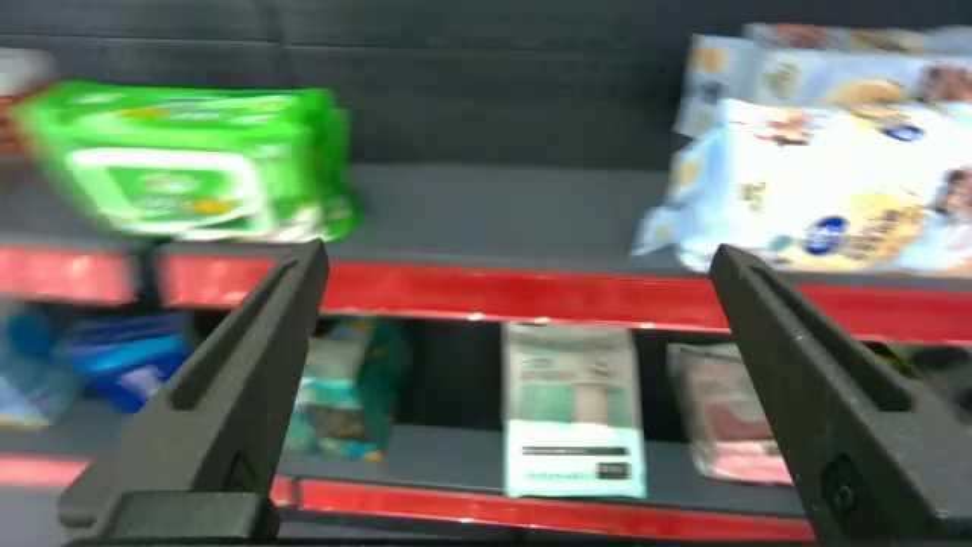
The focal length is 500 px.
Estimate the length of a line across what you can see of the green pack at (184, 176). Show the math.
Real size ≈ 10.9 cm
Endpoints: (183, 237), (187, 88)
Size in the image = √((187 − 183)² + (237 − 88)²) = 149 px
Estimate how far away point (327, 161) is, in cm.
35.4
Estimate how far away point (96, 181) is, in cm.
34.7
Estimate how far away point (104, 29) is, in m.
0.579
